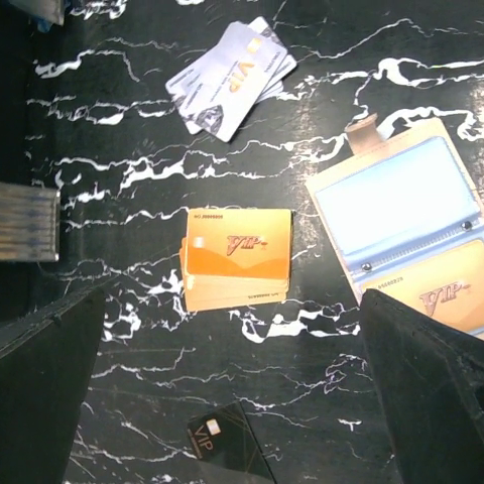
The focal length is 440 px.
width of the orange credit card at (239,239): 5.4 centimeters
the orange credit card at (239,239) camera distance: 34.7 centimeters
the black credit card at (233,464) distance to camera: 34.9 centimeters
